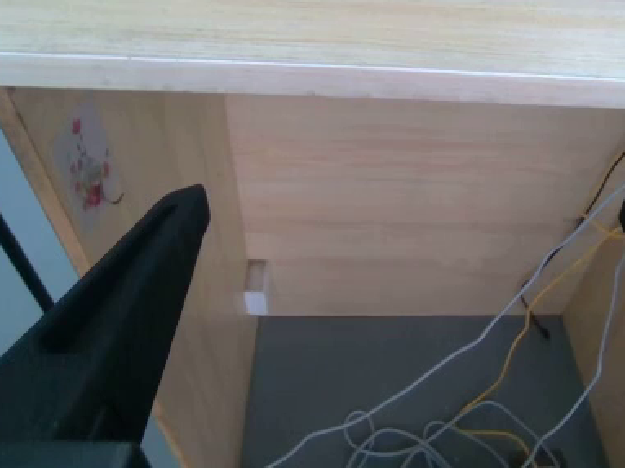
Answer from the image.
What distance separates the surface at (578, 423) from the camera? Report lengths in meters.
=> 1.183
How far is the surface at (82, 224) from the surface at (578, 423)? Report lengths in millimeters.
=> 1172
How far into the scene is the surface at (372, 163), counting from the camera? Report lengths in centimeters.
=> 99.8
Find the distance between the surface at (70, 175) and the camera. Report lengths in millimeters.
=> 376
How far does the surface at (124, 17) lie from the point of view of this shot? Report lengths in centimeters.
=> 27.5
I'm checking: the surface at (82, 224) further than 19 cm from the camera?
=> yep
